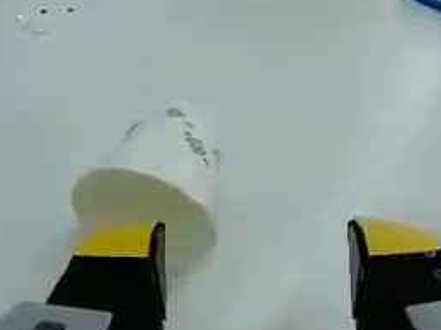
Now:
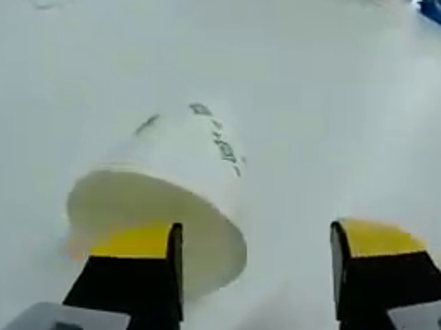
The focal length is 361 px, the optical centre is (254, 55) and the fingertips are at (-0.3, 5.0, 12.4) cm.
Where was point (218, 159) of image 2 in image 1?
[189, 153]
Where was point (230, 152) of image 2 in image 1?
[200, 146]
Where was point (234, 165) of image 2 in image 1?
[203, 158]
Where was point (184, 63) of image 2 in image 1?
[168, 70]
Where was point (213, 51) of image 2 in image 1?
[195, 56]
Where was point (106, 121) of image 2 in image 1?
[96, 131]
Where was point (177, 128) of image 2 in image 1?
[155, 131]
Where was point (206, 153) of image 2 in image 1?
[179, 150]
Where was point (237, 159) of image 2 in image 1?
[207, 152]
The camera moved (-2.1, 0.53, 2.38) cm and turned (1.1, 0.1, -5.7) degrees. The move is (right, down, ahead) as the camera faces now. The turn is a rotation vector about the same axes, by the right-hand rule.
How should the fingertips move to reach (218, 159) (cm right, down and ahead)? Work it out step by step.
In image 1: (189, 153)
Lens distortion: small
Without the rotation = (189, 153) rotated by (-1.1, -0.1, 5.7) degrees = (178, 153)
Disparity in x = 178 - 218 = -40 px
Pixels from centre = 178 - 254 = -76 px
Depth = (focal length * move right - pixels from centre * move ahead) / disparity = (361 * (-2.1) - (-76) * 2.38) / (-40) = (-758.1 - (-180.88)) / (-40) = -577.22 / (-40) = 14.4 cm
Right of the camera ≈ -1.5 cm
Down from the camera ≈ 4.3 cm
Offset = (right, down, depth) - fingertips = (-1.5, 4.3, 14.4) - (-0.3, 5.0, 12.4) = (-1.2, -0.7, 2.0) cm
Between the fingers? no
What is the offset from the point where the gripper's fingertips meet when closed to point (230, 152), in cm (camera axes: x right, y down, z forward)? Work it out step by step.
In image 1: (200, 146)
Lens distortion: small
Without the rotation = (200, 146) rotated by (-1.1, -0.1, 5.7) degrees = (190, 148)
Disparity in x = 190 - 230 = -40 px
Pixels from centre = 190 - 254 = -64 px
Depth = (focal length * move right - pixels from centre * move ahead) / disparity = (361 * (-2.1) - (-64) * 2.38) / (-40) = (-758.1 - (-152.32)) / (-40) = -605.78 / (-40) = 15.1 cm
Right of the camera = (x - centre x) * depth / focal length = (230 - 254) * 15.1 / 361 = -1.0 cm
Down from the camera = (y - centre y) * depth / focal length = (152 - 55) * 15.1 / 361 = 4.1 cm
Offset = (right, down, depth) - fingertips = (-1.0, 4.1, 15.1) - (-0.3, 5.0, 12.4) = (-0.7, -0.9, 2.7) cm
Between the fingers? no
